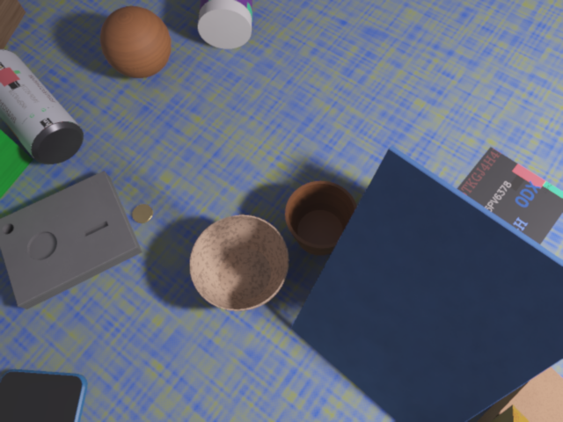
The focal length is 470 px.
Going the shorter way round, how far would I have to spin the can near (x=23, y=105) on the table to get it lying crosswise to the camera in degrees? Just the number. 47
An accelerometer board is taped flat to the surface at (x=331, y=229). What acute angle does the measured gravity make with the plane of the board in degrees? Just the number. 90
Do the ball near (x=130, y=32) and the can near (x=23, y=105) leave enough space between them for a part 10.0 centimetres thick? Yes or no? No.
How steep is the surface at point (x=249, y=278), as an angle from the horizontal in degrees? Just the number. 0
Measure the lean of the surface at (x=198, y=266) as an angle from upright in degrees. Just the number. 18
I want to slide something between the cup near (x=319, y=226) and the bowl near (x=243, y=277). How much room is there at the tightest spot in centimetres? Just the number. 0.8
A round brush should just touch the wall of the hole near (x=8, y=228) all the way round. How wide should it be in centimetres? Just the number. 1.1
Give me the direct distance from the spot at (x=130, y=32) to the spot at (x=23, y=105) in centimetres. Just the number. 12.5
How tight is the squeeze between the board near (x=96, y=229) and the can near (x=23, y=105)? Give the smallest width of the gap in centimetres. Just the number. 3.5
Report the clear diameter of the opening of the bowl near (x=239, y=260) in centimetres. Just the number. 8.0
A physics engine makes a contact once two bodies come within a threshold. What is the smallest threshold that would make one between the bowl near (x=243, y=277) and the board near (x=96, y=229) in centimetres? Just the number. 6.5
